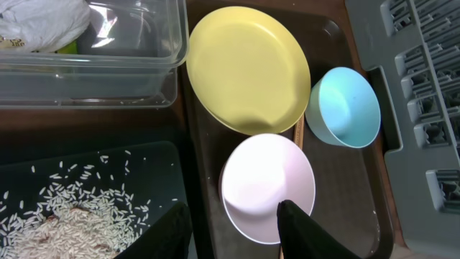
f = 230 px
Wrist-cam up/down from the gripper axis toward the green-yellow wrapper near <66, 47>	up
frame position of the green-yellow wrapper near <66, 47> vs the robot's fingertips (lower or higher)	higher
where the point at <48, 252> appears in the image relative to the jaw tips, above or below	below
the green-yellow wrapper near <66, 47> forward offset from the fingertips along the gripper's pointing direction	18.3 cm
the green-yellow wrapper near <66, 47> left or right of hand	left
